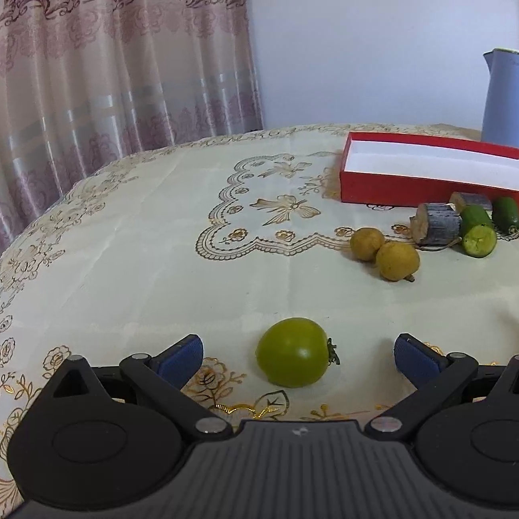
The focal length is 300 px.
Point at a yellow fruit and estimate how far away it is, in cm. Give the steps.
Pixel: (398, 258)
Edge pixels: (398, 242), (398, 280)
Apparent span = 280 - 242 = 38 px
True span ≈ 2.6 cm
Depth = focal length × true span / apparent span = 300 × 2.6 / 38 = 20.5 cm
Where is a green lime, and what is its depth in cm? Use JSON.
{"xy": [294, 353], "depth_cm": 13.0}
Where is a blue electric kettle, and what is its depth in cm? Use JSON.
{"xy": [518, 105], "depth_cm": 40.2}
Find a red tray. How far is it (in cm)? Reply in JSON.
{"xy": [382, 177], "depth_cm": 27.1}
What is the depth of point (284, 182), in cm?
36.2
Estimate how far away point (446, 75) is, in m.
0.905
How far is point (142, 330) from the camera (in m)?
0.179
